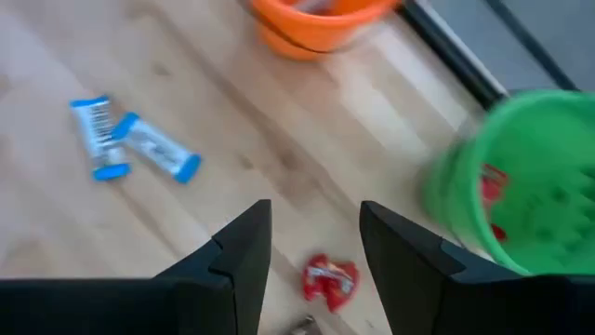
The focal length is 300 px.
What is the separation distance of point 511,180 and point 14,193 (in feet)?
1.85

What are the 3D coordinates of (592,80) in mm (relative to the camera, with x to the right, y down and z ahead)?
(1409, -400, 1423)

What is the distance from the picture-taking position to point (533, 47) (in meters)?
1.40

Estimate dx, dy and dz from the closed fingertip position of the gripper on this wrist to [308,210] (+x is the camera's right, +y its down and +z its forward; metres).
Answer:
(0.004, 0.035, 0.244)

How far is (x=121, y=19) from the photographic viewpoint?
1.150ft

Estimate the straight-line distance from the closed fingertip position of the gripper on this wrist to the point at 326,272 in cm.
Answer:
23.5

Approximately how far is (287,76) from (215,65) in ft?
0.28

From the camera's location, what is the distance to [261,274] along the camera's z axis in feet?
0.29

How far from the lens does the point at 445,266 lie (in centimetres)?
6.1

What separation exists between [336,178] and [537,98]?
0.20 m

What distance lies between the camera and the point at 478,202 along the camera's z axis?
0.774 feet

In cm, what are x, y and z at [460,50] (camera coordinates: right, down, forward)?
(21.0, -14.6, 38.3)

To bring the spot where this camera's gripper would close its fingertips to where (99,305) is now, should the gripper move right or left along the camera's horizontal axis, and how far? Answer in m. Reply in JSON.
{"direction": "left", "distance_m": 0.034}

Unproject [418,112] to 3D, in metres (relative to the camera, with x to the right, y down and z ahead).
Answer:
(0.157, -0.067, 0.384)

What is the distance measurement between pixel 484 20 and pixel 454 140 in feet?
4.47

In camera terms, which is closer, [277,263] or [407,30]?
[277,263]

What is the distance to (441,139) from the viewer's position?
0.38m

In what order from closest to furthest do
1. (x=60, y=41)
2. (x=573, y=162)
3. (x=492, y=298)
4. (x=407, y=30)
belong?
1. (x=492, y=298)
2. (x=573, y=162)
3. (x=60, y=41)
4. (x=407, y=30)

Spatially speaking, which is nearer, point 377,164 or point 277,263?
point 277,263

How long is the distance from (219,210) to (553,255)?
1.106 ft

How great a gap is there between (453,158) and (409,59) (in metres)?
0.16

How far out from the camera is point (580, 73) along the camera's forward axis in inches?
55.90

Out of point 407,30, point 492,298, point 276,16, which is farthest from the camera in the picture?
point 407,30

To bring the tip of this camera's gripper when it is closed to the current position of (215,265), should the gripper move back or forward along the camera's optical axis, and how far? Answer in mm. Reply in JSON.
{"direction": "back", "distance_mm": 46}

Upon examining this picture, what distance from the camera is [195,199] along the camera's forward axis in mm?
339

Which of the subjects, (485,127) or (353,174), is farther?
(353,174)

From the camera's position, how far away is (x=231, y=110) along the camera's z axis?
0.35 metres
